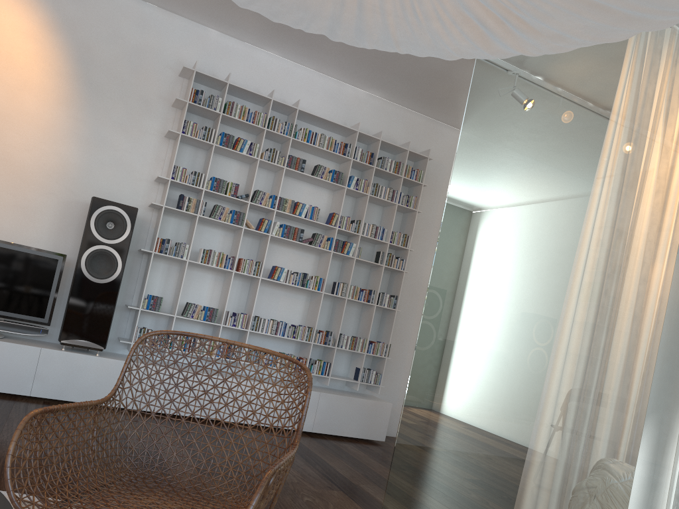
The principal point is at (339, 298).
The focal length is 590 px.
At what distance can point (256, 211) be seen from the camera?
4.52 m

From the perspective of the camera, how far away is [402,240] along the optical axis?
190 inches

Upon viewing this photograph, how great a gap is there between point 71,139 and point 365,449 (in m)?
2.99

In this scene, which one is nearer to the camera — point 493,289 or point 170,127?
point 493,289

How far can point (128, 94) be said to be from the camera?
4.10 m

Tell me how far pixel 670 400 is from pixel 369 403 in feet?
10.6

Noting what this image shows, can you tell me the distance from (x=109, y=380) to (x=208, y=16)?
8.55 ft

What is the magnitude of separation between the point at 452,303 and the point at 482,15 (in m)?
1.46

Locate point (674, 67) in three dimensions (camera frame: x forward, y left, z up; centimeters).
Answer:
(167, -96, 66)

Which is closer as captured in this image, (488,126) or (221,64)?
(488,126)

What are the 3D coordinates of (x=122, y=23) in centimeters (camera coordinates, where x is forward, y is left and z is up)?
(407, 151, 191)

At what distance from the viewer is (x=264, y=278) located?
14.2 feet

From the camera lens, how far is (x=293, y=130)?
4377 mm

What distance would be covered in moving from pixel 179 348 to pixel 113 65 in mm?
2802

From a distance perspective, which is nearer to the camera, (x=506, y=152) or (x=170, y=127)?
(x=506, y=152)

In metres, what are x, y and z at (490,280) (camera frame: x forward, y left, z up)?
(2.21, -0.57, 0.07)

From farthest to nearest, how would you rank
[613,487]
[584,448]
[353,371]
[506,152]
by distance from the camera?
[353,371] → [506,152] → [584,448] → [613,487]

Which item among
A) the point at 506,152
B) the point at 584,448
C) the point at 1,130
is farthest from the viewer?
the point at 1,130

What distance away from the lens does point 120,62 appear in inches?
160

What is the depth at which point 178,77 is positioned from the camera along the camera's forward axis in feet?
13.9

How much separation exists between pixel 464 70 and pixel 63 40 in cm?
274

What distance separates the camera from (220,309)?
4349mm

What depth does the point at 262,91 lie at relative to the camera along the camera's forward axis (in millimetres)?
4499
